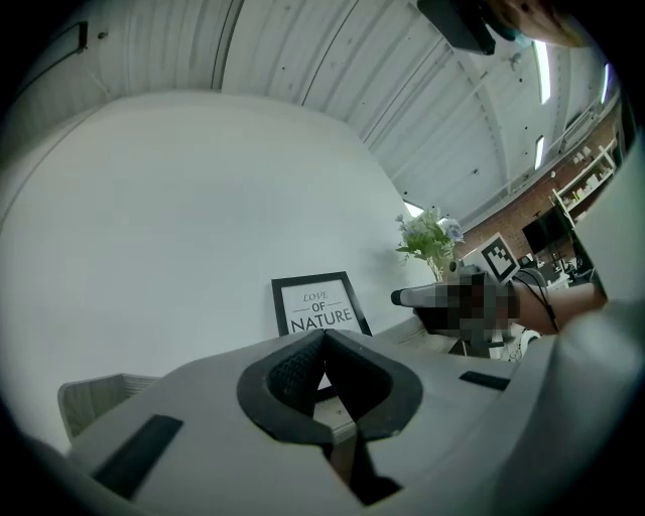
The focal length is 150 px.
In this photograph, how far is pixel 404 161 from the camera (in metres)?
1.003

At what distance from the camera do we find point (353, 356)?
0.242ft

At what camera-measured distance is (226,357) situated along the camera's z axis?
6.5 centimetres

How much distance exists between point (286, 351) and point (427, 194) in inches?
77.76

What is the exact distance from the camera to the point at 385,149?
0.893 metres

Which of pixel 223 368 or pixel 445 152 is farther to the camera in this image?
pixel 445 152

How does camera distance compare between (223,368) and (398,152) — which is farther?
(398,152)

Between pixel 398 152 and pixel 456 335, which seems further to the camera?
pixel 398 152

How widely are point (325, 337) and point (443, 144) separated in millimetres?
1552

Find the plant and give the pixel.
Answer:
(430, 241)

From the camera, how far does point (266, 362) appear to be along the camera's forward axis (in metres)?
0.063

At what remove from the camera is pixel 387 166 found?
3.413ft

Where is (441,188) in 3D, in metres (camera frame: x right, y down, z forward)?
(1.363, -0.782, 1.374)

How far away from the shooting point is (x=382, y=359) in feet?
0.213

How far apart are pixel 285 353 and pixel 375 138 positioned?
1.163m

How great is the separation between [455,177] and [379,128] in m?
1.173

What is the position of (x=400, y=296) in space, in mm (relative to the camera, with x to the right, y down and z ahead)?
(120, 60, 213)

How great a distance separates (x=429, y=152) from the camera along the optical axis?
0.921 meters
